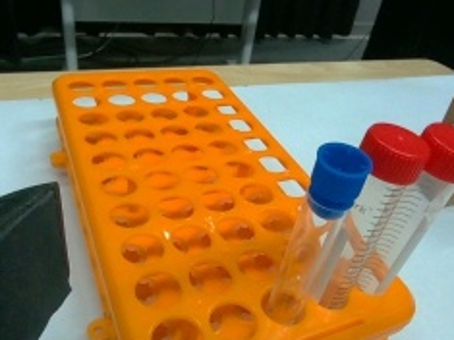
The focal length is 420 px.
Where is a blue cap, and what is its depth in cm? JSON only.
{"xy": [340, 169], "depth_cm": 12.6}
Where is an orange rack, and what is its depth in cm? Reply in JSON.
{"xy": [188, 178], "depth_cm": 22.6}
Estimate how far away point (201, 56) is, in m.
2.111
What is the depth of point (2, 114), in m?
0.330
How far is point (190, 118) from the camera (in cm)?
27.5
